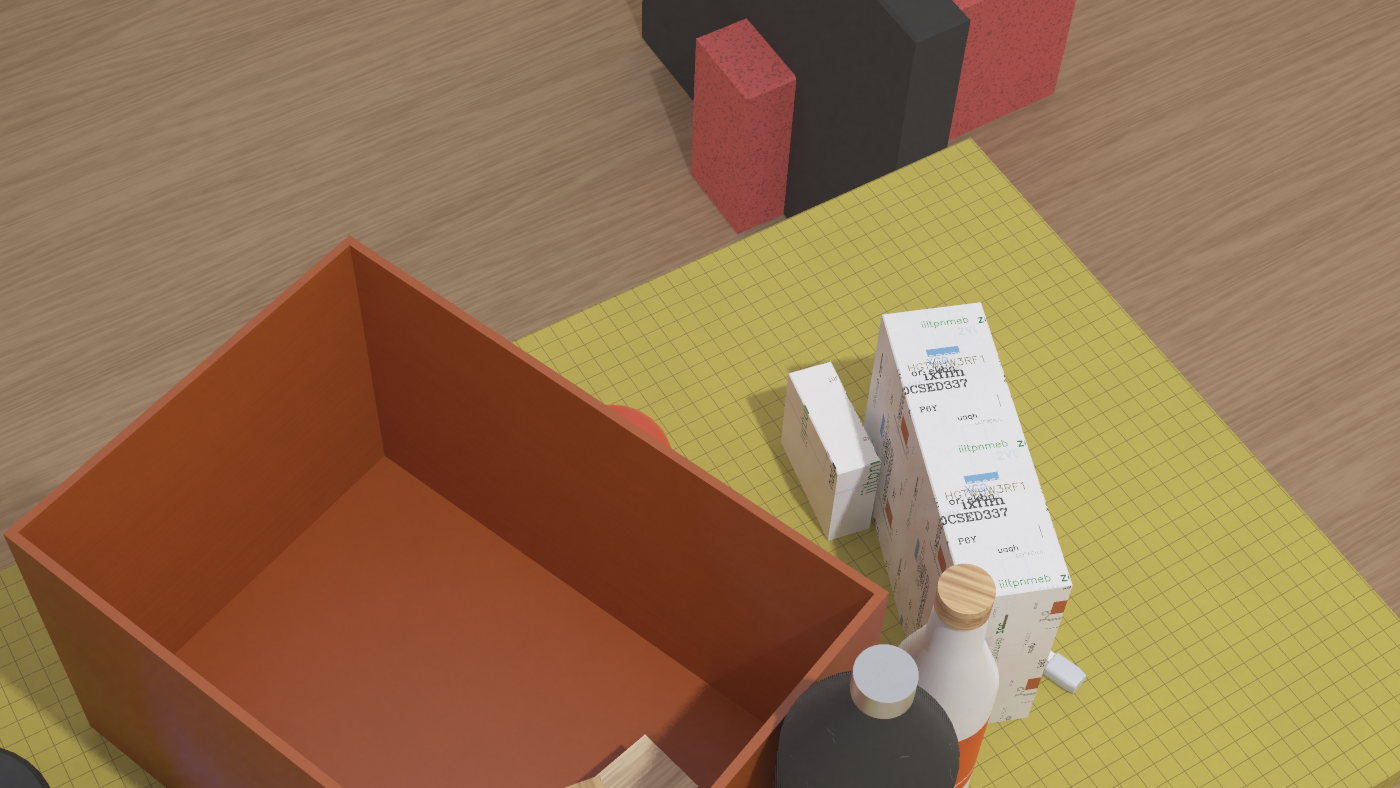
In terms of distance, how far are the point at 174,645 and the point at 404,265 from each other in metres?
1.412

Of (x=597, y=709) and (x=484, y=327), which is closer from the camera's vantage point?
(x=484, y=327)

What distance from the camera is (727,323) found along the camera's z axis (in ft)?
4.800

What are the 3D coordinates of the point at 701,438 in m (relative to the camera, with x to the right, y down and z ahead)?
(0.001, 0.030, 1.406)

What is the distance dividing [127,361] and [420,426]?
135.5 cm

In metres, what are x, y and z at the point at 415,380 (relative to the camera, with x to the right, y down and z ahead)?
(-0.173, -0.008, 1.276)

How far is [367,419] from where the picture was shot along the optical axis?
134.1 cm

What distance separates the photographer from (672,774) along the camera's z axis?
47.82 inches

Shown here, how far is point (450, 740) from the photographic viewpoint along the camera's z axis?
4.161 ft

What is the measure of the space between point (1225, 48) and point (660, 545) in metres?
1.968

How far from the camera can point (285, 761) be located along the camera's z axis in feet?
3.378

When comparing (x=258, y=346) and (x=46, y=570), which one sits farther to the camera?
(x=258, y=346)

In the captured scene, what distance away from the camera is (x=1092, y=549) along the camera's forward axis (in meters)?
1.364

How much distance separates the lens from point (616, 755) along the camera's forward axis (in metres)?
1.266

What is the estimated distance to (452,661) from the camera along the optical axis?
130.0 centimetres

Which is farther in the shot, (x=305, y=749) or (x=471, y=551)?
(x=471, y=551)

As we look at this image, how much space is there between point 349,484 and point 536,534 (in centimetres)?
14.0
